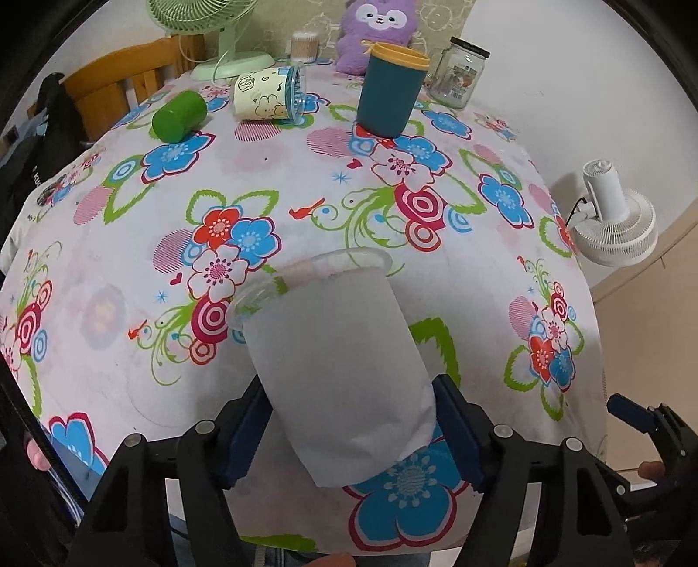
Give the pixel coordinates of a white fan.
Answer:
(615,217)

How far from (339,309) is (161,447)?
0.262ft

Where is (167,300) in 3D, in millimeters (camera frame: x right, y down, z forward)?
(-119, -3, 144)

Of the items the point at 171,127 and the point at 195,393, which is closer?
the point at 195,393

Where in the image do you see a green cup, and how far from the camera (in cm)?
(179, 116), 18.1 cm

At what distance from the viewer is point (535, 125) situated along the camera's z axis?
1.453 ft

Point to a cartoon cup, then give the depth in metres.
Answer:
(266,93), 0.196 metres

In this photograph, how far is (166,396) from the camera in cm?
12.0

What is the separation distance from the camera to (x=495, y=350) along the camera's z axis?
0.170 m

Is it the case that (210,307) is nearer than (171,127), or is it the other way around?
(210,307)

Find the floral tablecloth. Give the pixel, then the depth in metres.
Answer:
(305, 183), 0.204 metres

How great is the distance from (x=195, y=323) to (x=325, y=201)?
0.430 feet

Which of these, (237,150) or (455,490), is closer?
(455,490)

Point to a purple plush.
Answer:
(374, 26)

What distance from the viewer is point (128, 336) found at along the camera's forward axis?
5.04 inches

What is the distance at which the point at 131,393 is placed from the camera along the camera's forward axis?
0.375 feet

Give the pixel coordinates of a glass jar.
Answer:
(460, 72)

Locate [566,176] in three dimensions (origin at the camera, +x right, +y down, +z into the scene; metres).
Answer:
(0.638, -0.383, 0.537)

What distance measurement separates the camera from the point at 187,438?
0.062 meters

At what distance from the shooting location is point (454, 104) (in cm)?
35.6

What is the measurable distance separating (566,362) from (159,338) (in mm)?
313

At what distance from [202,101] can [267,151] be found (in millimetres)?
119

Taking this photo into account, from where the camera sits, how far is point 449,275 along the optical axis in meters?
0.189
